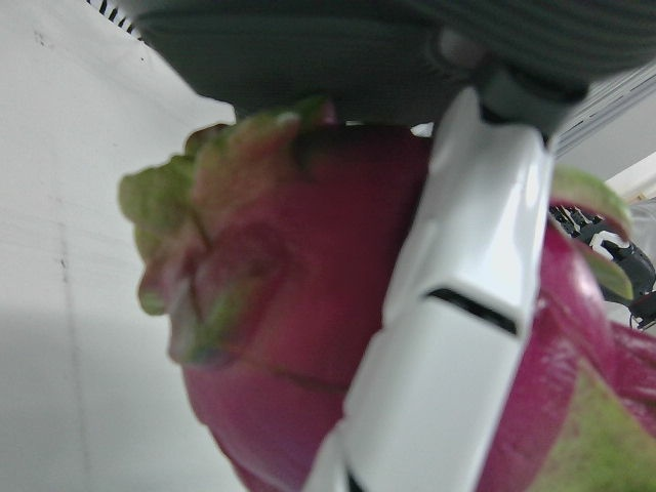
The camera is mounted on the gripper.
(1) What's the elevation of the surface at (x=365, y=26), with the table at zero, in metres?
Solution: 0.273
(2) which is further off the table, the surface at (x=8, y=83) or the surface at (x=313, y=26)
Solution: surface at (x=313, y=26)
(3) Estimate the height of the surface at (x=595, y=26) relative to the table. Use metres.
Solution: 0.298
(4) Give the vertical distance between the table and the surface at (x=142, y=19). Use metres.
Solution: 0.243
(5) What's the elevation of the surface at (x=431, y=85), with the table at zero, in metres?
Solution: 0.275
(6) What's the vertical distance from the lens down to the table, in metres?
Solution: 0.281
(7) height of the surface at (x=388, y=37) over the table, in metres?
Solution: 0.275
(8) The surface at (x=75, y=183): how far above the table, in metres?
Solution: 0.000
